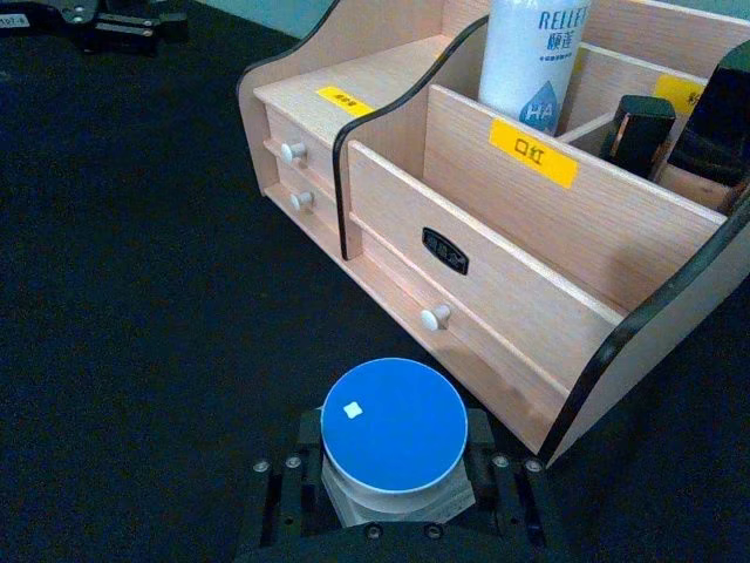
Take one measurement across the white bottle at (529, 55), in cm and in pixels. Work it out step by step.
Actual span ≈ 4.3 cm
Edges: (486, 43), (572, 68)
Span in pixels = sqrt((572 - 486)^2 + (68 - 43)^2) = 90 px
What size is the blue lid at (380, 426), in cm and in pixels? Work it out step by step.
Actual span ≈ 4.6 cm
Edges: (321, 426), (466, 426)
Span in pixels = 466 - 321 = 145 px
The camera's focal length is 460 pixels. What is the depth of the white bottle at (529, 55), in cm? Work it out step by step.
Depth = focal length * actual span / span in pixels = 460 * 4.3 / 90 = 22.0 cm
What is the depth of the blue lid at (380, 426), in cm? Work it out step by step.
Depth = focal length * actual span / span in pixels = 460 * 4.6 / 145 = 14.6 cm
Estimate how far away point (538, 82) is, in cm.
21.9
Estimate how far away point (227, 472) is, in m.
0.216
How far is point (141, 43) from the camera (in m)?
0.318
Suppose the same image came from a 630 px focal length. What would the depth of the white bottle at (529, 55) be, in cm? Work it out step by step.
Depth = focal length * actual span / span in pixels = 630 * 4.3 / 90 = 30.1 cm
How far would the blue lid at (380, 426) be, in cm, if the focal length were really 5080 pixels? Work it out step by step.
Depth = focal length * actual span / span in pixels = 5080 * 4.6 / 145 = 161.2 cm
